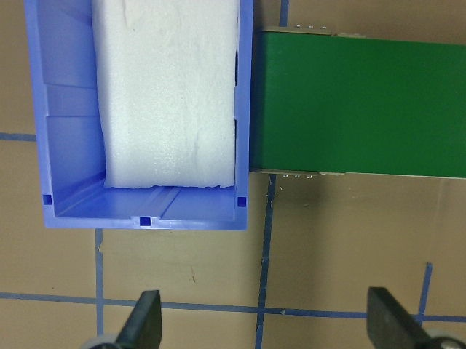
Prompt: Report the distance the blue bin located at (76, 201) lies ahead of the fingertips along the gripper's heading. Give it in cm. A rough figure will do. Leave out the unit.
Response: 21

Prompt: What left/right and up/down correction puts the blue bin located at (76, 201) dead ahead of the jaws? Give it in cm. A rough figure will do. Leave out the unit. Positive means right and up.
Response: [-19, 1]

